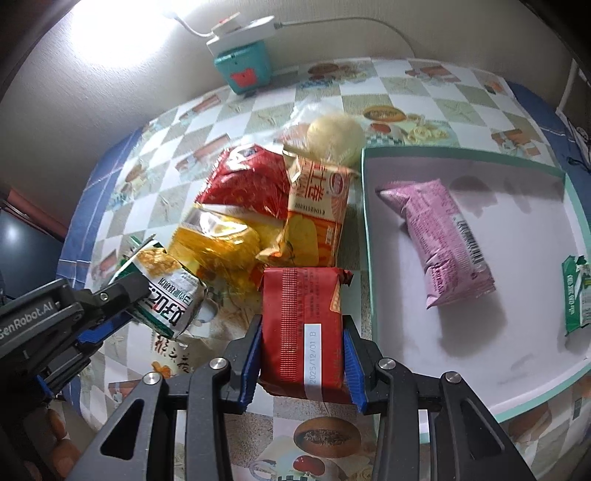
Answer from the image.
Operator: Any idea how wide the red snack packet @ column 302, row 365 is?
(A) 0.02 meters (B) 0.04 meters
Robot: B
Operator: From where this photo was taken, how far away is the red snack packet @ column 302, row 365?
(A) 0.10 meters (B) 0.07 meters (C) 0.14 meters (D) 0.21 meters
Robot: A
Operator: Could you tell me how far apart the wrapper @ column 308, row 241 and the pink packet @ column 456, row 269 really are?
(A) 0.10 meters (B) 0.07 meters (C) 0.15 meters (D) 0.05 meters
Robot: A
